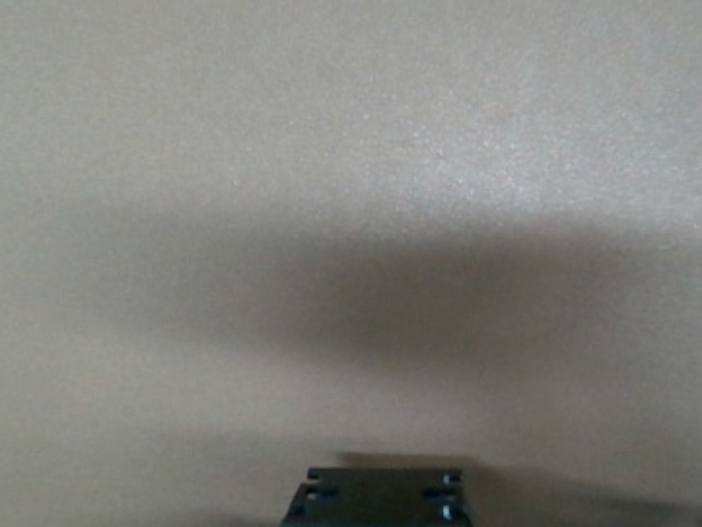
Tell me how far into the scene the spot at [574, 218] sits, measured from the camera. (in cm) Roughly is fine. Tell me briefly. The depth of the spot at [574, 218] is 16 centimetres.
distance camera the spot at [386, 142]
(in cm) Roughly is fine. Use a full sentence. Looking through the camera, the spot at [386, 142] is about 17 centimetres away.
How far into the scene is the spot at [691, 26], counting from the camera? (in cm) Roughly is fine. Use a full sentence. As far as I can tell, the spot at [691, 26] is 16 centimetres from the camera.
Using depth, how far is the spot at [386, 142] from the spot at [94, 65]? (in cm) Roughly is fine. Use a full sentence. The distance of the spot at [386, 142] from the spot at [94, 65] is about 7 centimetres.
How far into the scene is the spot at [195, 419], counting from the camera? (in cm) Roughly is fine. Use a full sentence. The distance between the lens and the spot at [195, 419] is 18 centimetres.
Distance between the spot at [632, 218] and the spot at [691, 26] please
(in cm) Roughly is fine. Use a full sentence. As the crow flies, the spot at [632, 218] to the spot at [691, 26] is 4 centimetres.
